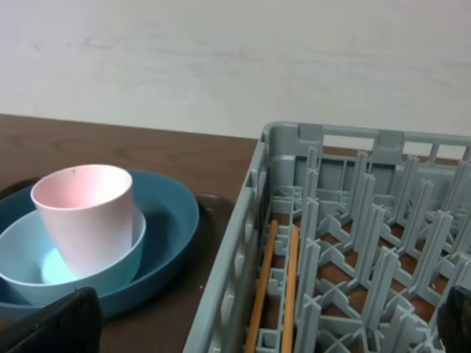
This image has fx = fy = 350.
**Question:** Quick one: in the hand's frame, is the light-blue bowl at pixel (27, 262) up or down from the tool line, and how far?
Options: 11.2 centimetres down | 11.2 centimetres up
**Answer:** 11.2 centimetres down

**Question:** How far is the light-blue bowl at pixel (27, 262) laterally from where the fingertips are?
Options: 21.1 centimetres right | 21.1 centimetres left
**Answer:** 21.1 centimetres left

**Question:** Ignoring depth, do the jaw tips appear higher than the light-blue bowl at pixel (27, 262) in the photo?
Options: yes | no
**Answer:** no

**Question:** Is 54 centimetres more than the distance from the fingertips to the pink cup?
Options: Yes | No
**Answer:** Yes

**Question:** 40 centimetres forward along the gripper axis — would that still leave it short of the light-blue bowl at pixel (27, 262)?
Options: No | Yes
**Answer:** No

